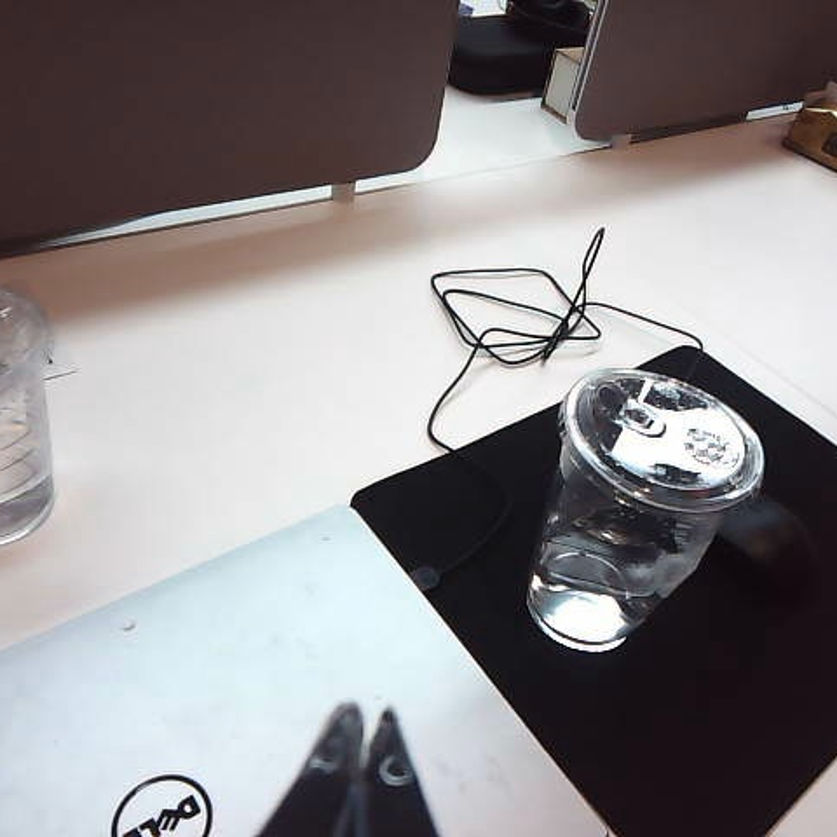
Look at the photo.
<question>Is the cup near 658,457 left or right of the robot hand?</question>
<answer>right</answer>
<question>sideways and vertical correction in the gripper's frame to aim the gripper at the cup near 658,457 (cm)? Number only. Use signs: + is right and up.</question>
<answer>10.2, -10.8</answer>
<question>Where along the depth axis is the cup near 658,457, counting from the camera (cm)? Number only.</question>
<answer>35.6</answer>
